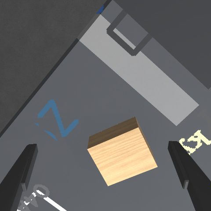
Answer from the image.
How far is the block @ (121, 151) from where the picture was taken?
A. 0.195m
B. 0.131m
B.
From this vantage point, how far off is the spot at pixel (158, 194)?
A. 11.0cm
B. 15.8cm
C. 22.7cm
B.
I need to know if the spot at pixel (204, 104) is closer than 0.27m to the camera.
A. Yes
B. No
A.
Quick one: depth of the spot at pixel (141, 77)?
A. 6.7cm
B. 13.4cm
B.
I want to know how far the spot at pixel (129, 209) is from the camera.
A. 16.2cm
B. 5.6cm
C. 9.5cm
A.
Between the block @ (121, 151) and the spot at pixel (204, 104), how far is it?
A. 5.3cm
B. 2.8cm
A.
